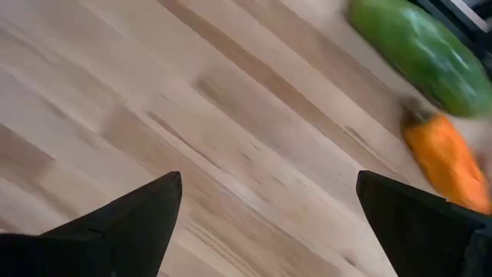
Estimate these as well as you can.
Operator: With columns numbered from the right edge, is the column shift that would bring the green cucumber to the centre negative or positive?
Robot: positive
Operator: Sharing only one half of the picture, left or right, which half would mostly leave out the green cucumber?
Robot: left
